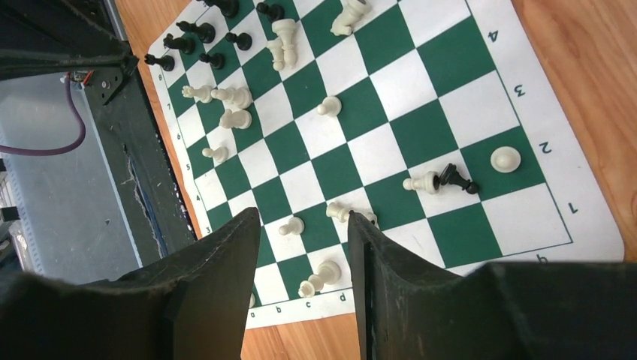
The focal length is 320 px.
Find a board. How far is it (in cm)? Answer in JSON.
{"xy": [434, 76], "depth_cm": 21.5}
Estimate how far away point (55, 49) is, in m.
0.199
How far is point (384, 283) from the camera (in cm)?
6.7
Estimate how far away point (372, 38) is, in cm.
23.5
